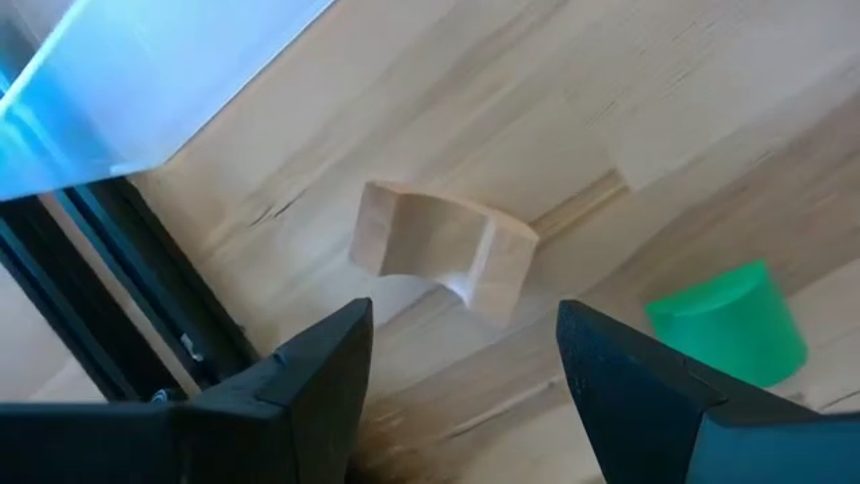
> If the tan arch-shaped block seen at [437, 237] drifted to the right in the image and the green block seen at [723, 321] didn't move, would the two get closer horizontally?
Yes
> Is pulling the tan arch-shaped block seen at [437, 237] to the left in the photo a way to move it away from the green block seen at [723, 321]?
Yes
